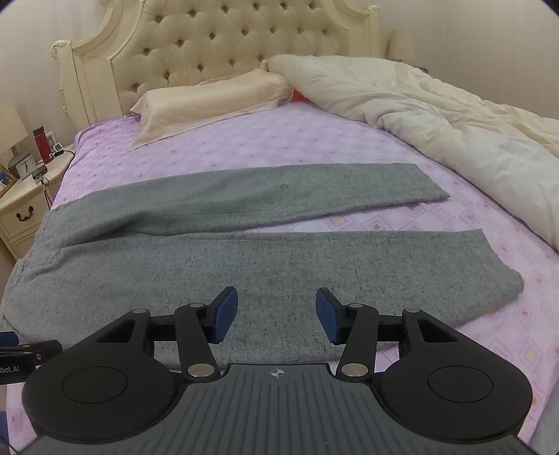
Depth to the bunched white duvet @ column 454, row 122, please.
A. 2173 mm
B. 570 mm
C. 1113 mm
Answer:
B
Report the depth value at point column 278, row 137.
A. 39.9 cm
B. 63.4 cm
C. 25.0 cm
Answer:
B
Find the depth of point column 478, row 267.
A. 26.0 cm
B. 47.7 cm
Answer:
A
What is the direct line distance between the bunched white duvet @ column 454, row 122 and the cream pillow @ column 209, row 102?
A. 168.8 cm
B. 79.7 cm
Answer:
B
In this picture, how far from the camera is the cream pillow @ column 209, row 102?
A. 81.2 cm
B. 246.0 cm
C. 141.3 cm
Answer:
A
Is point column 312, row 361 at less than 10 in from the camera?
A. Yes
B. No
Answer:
A
